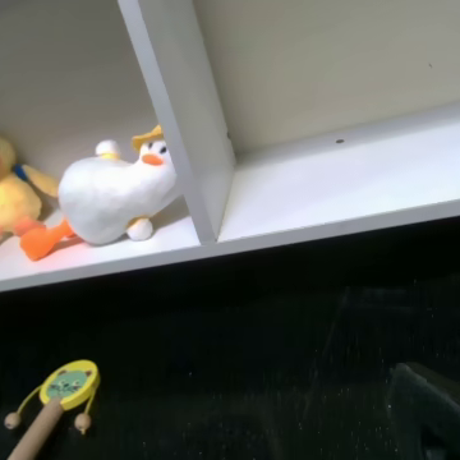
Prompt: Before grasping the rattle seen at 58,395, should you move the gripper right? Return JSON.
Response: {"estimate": false}

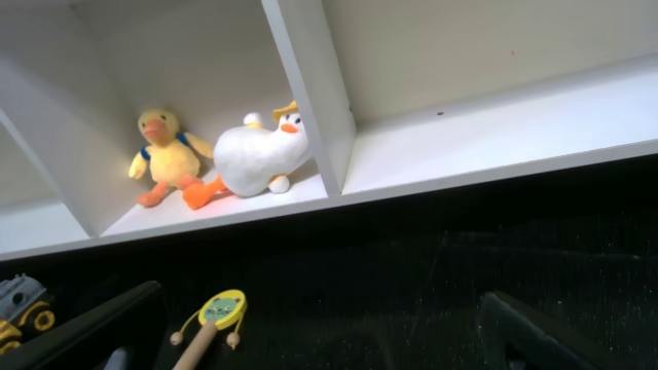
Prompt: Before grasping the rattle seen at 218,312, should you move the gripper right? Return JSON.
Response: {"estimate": false}

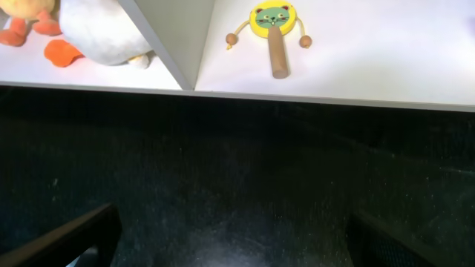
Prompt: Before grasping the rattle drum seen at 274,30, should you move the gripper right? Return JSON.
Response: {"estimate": true}

